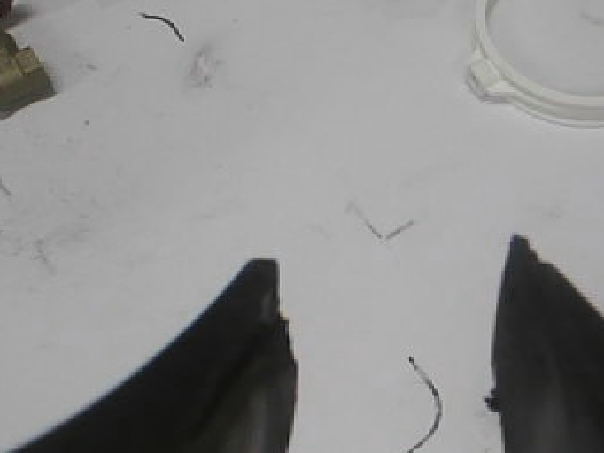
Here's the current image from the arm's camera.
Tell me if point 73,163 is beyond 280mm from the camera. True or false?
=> true
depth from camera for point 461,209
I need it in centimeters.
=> 43.4cm
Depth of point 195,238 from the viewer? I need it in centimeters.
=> 43.9cm
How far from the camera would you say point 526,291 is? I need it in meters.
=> 0.112m
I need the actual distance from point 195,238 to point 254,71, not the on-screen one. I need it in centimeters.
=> 10.5cm
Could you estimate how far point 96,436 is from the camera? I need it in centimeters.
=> 8.0cm
